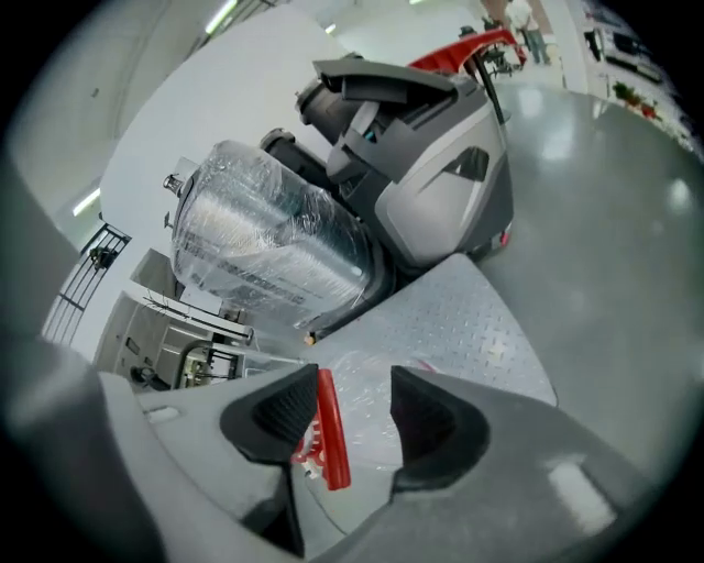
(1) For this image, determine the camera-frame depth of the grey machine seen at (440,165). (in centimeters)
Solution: about 35.6 cm
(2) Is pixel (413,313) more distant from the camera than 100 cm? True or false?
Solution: false
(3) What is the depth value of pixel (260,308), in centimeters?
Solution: about 82.1 cm
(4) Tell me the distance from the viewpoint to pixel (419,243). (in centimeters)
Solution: about 59.5 cm
